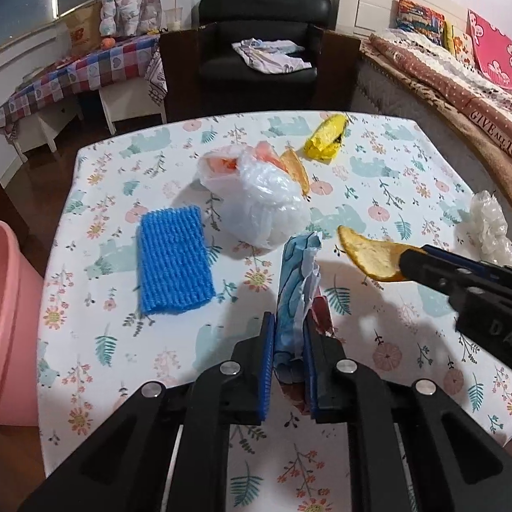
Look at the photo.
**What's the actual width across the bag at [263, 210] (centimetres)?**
5.8

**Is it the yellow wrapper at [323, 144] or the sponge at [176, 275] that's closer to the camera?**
sponge

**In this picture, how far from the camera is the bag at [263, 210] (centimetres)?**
17.1

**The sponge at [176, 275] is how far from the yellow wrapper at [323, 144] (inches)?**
8.1

